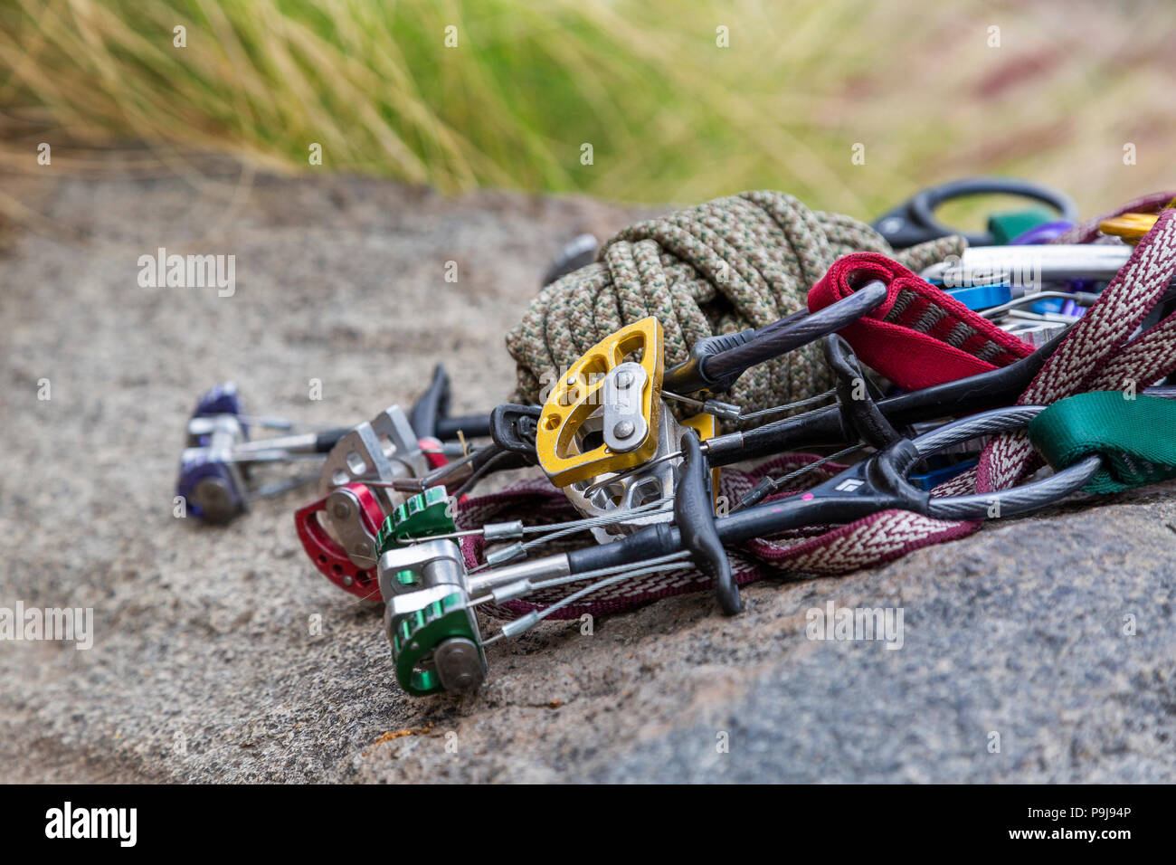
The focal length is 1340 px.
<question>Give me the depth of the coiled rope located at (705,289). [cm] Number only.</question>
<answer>44.5</answer>
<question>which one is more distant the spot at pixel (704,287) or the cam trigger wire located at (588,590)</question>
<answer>spot at pixel (704,287)</answer>
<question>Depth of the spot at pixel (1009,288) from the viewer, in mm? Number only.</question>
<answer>452</answer>
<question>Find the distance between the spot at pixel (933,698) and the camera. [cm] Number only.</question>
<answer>33.8</answer>
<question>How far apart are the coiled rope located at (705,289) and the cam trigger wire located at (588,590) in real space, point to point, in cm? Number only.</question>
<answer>12.0</answer>
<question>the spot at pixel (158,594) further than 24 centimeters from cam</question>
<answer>Yep</answer>
